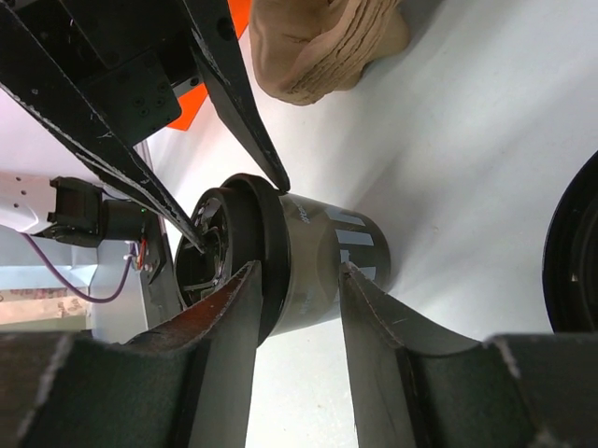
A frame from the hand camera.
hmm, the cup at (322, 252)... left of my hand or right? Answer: Right.
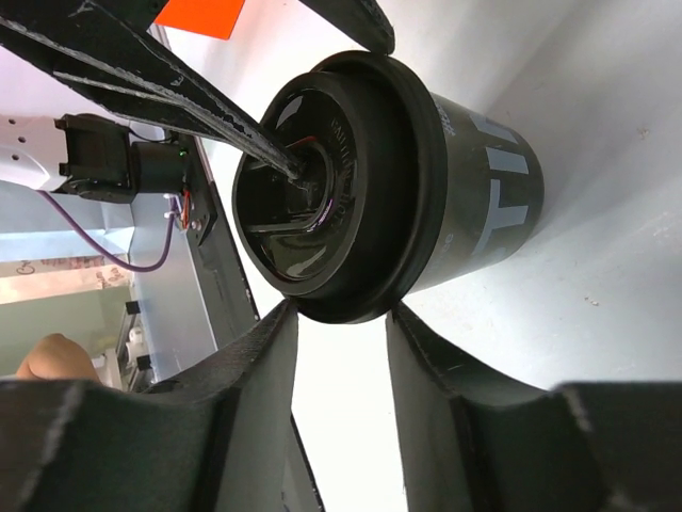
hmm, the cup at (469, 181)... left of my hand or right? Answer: Right.
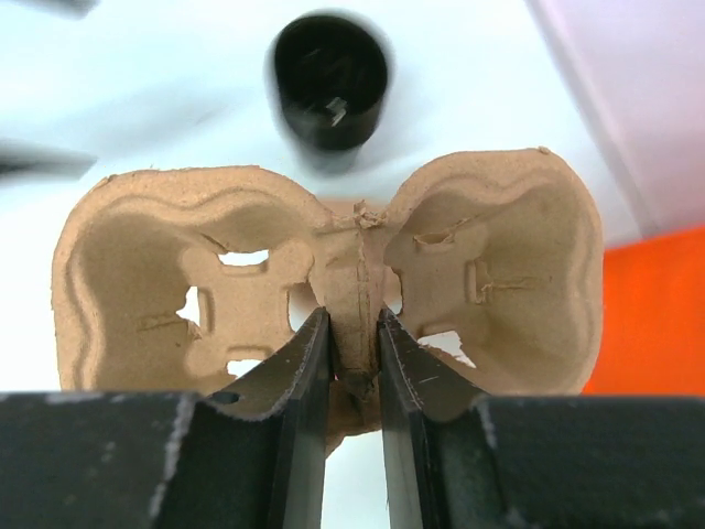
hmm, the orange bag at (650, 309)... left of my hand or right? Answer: Right.
